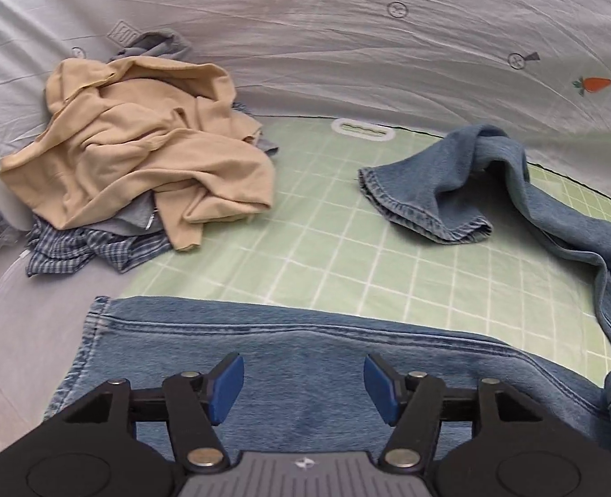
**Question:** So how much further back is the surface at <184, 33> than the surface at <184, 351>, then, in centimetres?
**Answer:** 20.7

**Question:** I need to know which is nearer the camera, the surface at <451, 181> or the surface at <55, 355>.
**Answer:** surface at <55, 355>

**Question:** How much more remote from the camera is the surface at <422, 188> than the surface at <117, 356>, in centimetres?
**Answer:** 7.9

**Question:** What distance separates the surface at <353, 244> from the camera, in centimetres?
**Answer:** 32.1

